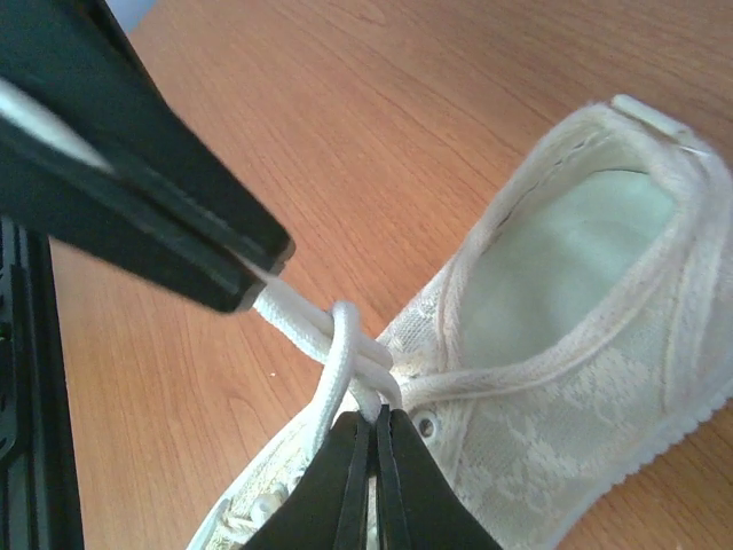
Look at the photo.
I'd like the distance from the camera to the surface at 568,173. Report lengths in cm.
11.9 cm

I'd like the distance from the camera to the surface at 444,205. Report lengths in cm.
21.0 cm

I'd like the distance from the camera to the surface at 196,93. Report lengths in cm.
36.6 cm

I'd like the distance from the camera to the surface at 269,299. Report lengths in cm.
7.2 cm

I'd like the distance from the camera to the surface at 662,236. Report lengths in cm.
8.8 cm

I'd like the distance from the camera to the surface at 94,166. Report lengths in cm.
5.1 cm

